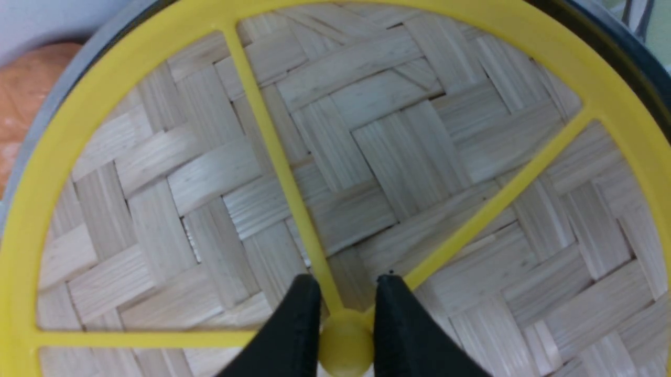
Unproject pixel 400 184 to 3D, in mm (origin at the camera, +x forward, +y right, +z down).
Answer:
(126, 17, -3)

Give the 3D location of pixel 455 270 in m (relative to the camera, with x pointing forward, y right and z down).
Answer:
(0.120, 0.030, 0.019)

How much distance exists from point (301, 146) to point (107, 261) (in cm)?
5.8

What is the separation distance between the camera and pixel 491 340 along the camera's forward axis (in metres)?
0.12

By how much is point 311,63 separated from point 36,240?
87 millimetres

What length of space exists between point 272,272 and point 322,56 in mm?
60

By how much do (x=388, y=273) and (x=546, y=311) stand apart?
0.143 ft

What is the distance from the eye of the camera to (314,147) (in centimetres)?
12.7

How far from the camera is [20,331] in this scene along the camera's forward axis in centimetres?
12.1

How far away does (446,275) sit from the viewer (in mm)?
120

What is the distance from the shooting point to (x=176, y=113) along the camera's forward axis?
0.13 metres

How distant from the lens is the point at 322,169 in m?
0.13

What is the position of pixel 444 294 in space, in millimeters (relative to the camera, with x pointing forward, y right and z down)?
(121, 27, 26)

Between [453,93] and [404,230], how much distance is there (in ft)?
0.14

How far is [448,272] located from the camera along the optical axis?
0.12 m

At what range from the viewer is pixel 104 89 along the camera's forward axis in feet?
0.42

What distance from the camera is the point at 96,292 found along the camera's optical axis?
0.12 m

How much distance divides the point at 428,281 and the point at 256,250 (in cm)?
4.4
